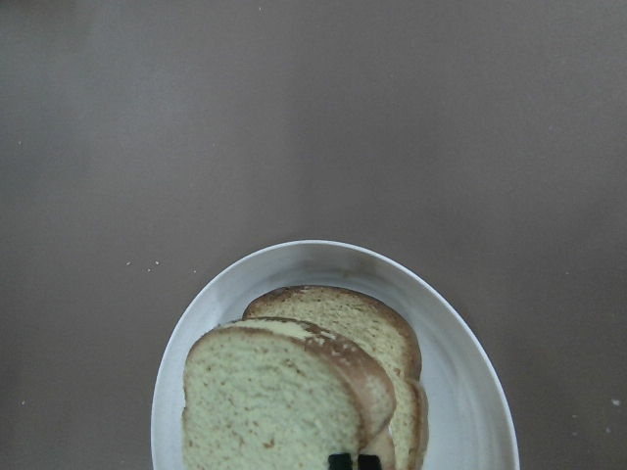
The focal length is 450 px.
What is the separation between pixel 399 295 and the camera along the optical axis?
22.7cm

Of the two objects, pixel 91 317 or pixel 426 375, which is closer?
pixel 426 375

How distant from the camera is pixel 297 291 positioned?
0.825 feet

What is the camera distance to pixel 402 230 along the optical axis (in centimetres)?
25.0

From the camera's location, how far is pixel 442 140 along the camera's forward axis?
24.8 cm

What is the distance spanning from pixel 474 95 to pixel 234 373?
18.8cm

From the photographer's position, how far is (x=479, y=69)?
9.65 inches

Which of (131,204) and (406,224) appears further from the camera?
(131,204)

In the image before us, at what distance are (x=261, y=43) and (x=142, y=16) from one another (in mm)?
132

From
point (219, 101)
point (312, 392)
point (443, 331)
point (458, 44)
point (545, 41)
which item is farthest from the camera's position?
point (219, 101)

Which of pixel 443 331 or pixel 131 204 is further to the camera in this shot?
pixel 131 204

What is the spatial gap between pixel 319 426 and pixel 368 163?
16.2cm

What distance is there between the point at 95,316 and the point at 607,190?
0.34m

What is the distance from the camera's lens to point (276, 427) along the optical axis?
0.493ft

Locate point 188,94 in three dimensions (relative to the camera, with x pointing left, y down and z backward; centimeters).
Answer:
(9.4, -10.4, -33.8)

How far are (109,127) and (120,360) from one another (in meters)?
0.19

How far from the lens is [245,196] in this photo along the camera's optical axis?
301 millimetres

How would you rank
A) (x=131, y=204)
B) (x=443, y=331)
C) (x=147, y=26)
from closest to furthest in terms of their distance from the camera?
(x=443, y=331) → (x=131, y=204) → (x=147, y=26)

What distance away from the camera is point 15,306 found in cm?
39.2

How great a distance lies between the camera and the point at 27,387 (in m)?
0.37

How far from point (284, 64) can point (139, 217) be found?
15.6 centimetres

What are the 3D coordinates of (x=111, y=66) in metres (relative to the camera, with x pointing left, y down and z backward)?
(0.173, -0.142, -0.384)

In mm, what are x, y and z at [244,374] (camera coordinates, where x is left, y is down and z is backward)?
(25, 49, -159)
